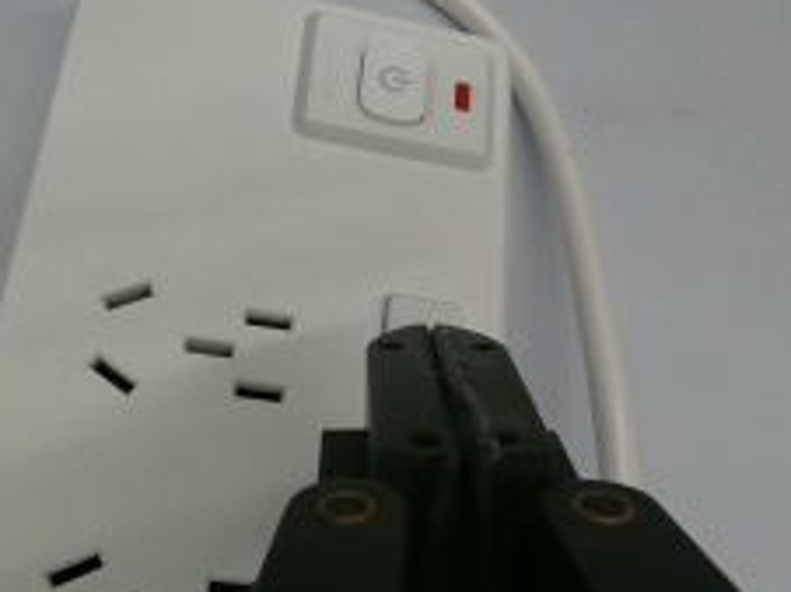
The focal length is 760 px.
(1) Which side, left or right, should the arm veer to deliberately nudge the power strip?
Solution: Left.
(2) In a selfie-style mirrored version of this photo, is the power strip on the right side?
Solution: Yes.
